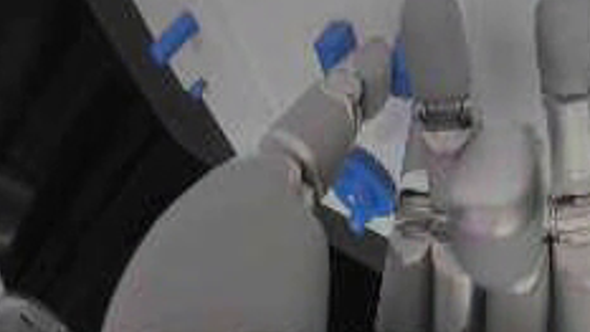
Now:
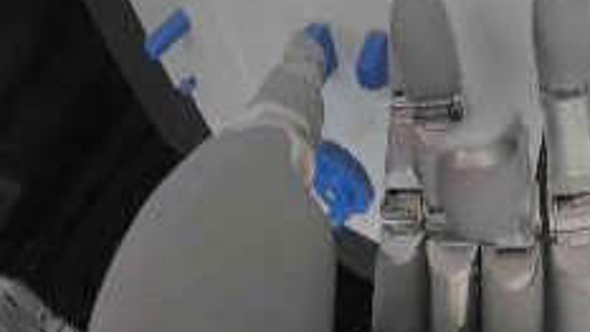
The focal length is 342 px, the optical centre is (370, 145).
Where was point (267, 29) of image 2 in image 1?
[282, 28]
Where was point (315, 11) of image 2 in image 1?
[336, 8]
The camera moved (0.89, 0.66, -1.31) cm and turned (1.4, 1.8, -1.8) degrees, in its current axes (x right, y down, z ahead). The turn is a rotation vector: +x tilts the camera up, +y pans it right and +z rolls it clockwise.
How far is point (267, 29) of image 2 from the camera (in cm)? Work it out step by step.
In image 1: (282, 28)
Lens distortion: too large to triangulate
Depth ≈ 20.3 cm
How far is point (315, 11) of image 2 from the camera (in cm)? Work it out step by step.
In image 1: (336, 8)
Lens distortion: too large to triangulate
Depth ≈ 16.9 cm
